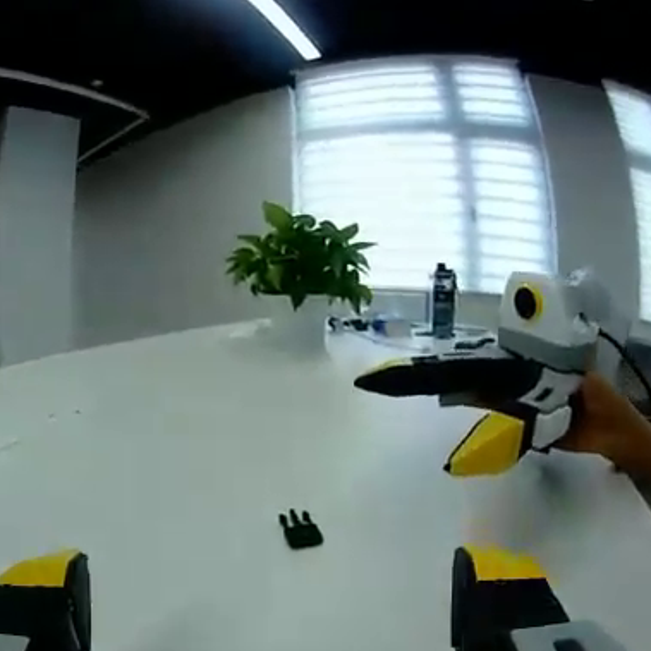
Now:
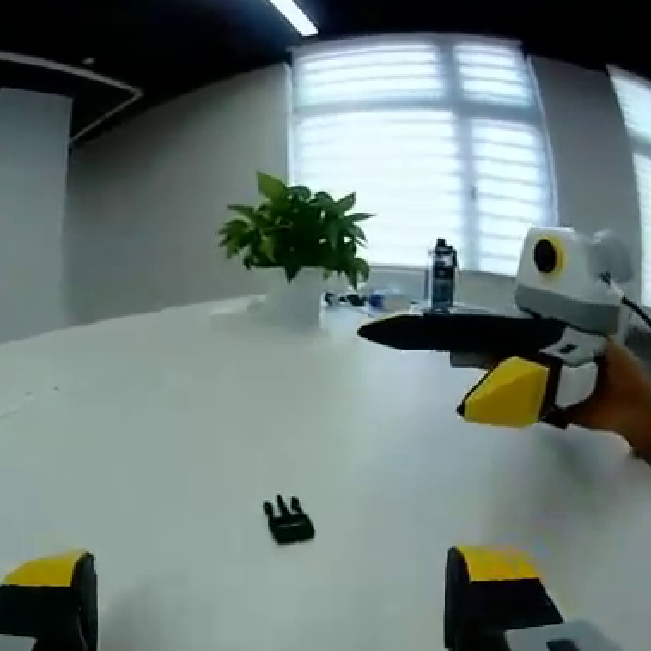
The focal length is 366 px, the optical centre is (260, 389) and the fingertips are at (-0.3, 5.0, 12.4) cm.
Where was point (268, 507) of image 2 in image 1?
[283, 519]
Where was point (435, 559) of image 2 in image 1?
[437, 565]
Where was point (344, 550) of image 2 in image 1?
[351, 556]
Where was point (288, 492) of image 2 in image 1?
[300, 506]
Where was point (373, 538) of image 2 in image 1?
[373, 545]
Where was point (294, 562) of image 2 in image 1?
[305, 568]
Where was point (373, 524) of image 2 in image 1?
[373, 533]
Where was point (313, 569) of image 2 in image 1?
[322, 574]
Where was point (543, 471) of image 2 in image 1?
[531, 488]
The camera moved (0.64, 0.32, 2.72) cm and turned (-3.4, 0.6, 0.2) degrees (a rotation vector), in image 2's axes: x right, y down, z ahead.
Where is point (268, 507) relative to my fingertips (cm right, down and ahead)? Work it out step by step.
Same point in image 1: (283, 519)
Lens distortion: too large to triangulate
Depth ≈ 17.8 cm
Right of the camera ≈ 0.4 cm
Down from the camera ≈ 6.0 cm
From the fingertips = (right, down, depth) − fingertips = (0.4, 6.0, 17.8) − (-0.3, 5.0, 12.4) = (0.7, 1.0, 5.4) cm
Would closing now pinch that exact spot? no
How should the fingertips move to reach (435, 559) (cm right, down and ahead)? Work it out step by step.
Same point in image 1: (437, 565)
Lens distortion: too large to triangulate
Depth ≈ 13.6 cm
Right of the camera ≈ 7.8 cm
Down from the camera ≈ 7.5 cm
From the fingertips = (right, down, depth) − fingertips = (7.8, 7.5, 13.6) − (-0.3, 5.0, 12.4) = (8.1, 2.5, 1.2) cm
Would closing now pinch that exact spot? no
